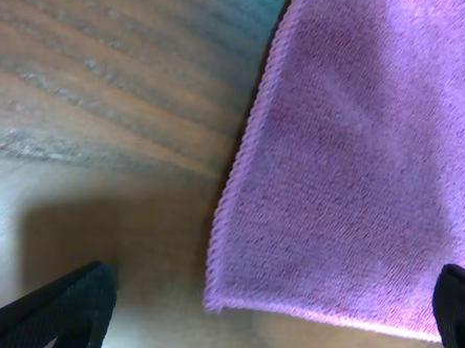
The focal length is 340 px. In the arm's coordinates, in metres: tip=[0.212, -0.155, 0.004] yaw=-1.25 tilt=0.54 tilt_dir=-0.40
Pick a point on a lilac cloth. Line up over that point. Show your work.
Lilac cloth: at (418, 166)
Spot straight below the gripper: (252, 264)
Error right in the image ≈ 0.064 m
Error up in the image ≈ 0.030 m
Image right, in the arm's axes = (cos(yaw), sin(yaw)) = (cos(-1.25), sin(-1.25)) = (0.315, -0.949)
Image up, in the arm's axes = (-sin(yaw), cos(yaw)) = (0.949, 0.315)
Move = error right × image right + error up × image up = 0.064 × (0.315, -0.949) + 0.030 × (0.949, 0.315) = (0.049, -0.051) m
New position = tip + move = (0.212, -0.155) + (0.049, -0.051) = (0.261, -0.206) m
Distance to move = √(0.049² + (-0.051)²) = 0.071 m
Lined up before the move (within 0.02 m)? 0.071 ≥ 0.02, so no
